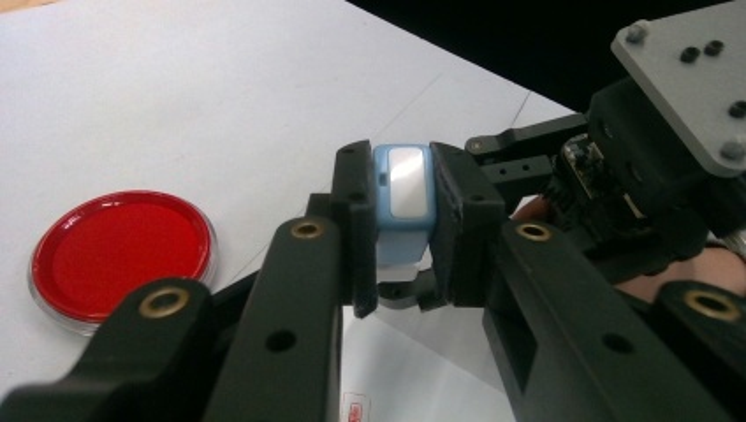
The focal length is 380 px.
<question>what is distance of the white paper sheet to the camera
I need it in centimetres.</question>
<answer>29.5</answer>
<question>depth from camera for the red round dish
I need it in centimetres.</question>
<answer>18.4</answer>
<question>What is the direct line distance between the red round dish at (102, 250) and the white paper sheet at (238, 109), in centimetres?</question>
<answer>15.0</answer>
